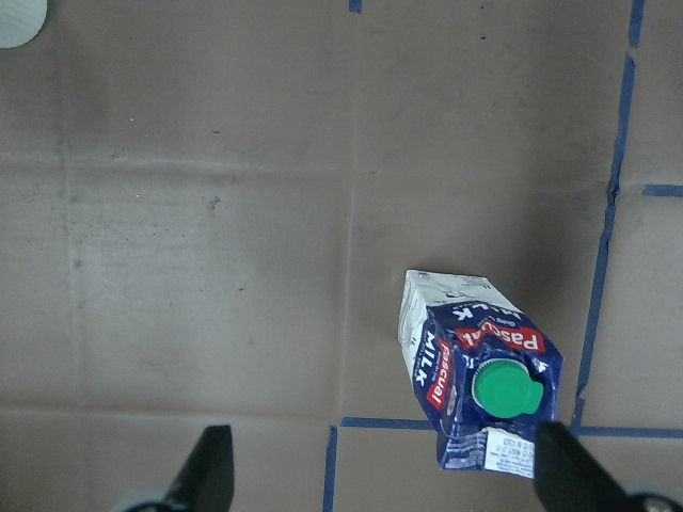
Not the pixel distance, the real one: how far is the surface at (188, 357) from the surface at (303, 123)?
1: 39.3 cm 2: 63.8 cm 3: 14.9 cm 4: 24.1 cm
4: 24.1 cm

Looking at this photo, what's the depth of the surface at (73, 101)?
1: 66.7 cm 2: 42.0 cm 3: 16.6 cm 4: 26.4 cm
2: 42.0 cm

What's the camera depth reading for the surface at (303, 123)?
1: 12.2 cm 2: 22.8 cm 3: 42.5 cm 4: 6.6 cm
3: 42.5 cm

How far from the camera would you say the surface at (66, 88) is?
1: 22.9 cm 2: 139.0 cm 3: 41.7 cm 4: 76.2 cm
3: 41.7 cm

